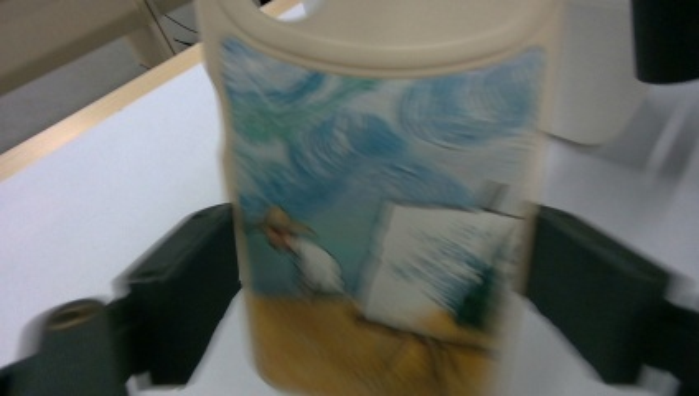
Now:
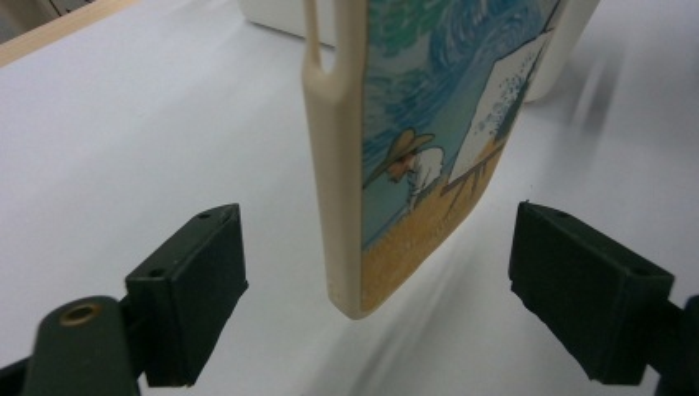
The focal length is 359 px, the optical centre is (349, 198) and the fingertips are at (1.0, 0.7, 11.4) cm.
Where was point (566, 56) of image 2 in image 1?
[641, 97]
